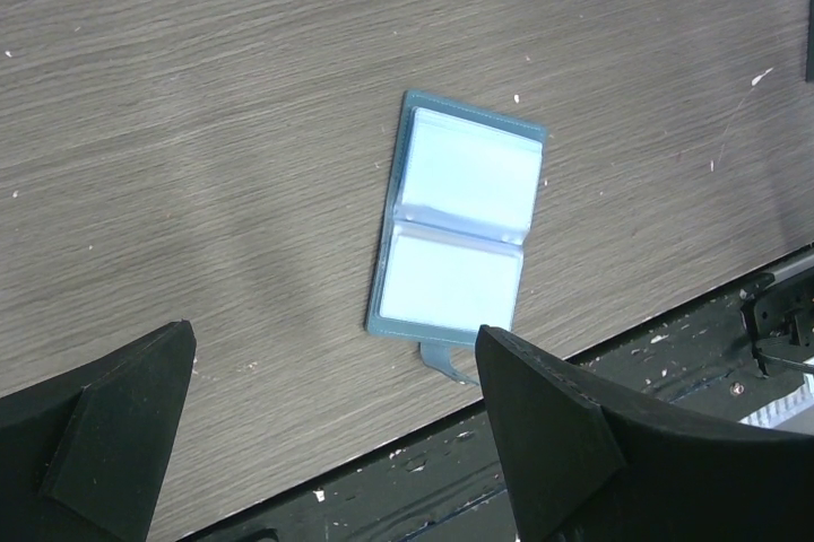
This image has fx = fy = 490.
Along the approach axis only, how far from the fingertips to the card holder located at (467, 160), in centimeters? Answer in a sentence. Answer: The remaining forward travel before the fingers are even with the card holder located at (467, 160) is 17.3 cm.
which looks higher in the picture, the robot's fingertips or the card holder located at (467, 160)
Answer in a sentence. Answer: In the picture, the card holder located at (467, 160) appears higher than the robot's fingertips.
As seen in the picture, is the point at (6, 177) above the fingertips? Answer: Yes.
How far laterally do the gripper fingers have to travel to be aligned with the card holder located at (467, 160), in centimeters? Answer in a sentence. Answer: The left/right displacement of the card holder located at (467, 160) relative to the tool tip is 8.4 cm right.
